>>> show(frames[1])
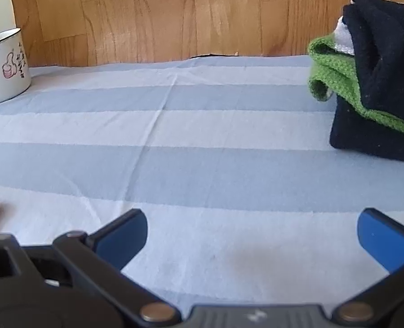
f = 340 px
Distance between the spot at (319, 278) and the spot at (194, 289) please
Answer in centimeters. In the real scene, the spot at (319, 278) and the spot at (194, 289) are separated by 6.5 centimetres, point to point.
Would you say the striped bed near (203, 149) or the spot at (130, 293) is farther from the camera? Of the striped bed near (203, 149) and the spot at (130, 293), the one farther from the camera is the striped bed near (203, 149).
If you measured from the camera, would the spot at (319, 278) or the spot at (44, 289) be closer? Between the spot at (44, 289) and the spot at (319, 278), the nearer to the camera turns out to be the spot at (44, 289).
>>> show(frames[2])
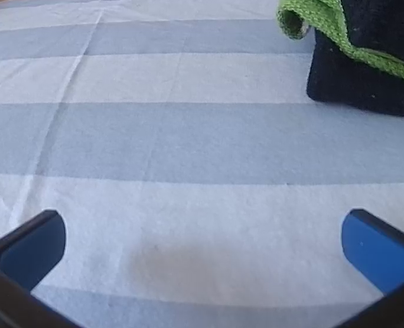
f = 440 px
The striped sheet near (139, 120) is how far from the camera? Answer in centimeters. From the viewpoint of this photo, the striped sheet near (139, 120) is 24.7 centimetres away.
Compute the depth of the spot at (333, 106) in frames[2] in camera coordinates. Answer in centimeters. Looking through the camera, the spot at (333, 106) in frames[2] is about 24.3 centimetres away.
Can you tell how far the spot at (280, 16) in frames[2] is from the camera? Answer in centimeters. Relative to the camera, the spot at (280, 16) in frames[2] sits at a depth of 25.7 centimetres.
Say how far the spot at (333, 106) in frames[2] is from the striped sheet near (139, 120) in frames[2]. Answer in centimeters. The estimated distance from the striped sheet near (139, 120) in frames[2] to the spot at (333, 106) in frames[2] is 11.0 centimetres.
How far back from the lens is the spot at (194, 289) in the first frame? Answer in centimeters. The distance from the camera to the spot at (194, 289) in the first frame is 16.8 centimetres.
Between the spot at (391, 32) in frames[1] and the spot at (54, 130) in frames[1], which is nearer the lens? Of the spot at (54, 130) in frames[1] and the spot at (391, 32) in frames[1], the camera is closer to the spot at (391, 32) in frames[1].
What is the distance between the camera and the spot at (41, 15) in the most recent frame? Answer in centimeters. The estimated depth of the spot at (41, 15) in the most recent frame from the camera is 38.9 centimetres.
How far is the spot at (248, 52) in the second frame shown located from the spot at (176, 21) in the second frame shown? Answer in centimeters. The spot at (176, 21) in the second frame shown lies at a distance from the spot at (248, 52) in the second frame shown of about 8.5 centimetres.
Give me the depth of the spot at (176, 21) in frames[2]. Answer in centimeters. The spot at (176, 21) in frames[2] lies at roughly 35.1 centimetres from the camera.
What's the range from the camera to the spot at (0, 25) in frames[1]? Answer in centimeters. Along the camera's viewing axis, the spot at (0, 25) in frames[1] is 49.1 centimetres out.
